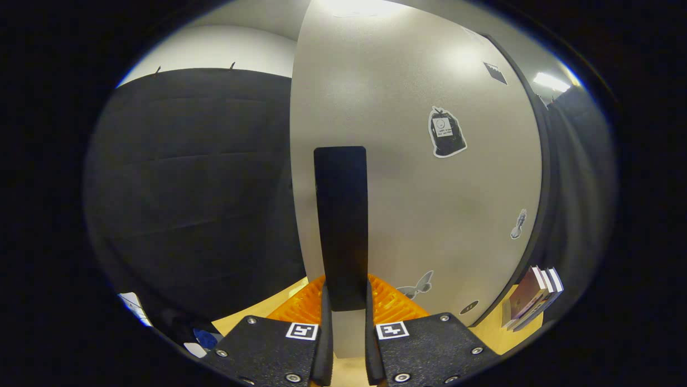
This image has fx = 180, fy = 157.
| depth at the spot at pixel (383, 85) (cm) | 14.1 |
| 3D distance between the spot at pixel (430, 250) and the spot at pixel (329, 174) (cm) | 13.2 |
| depth of the spot at pixel (299, 129) (cm) | 13.8 |
| which farther the spot at pixel (314, 315) vs the spot at pixel (433, 195) | spot at pixel (433, 195) |
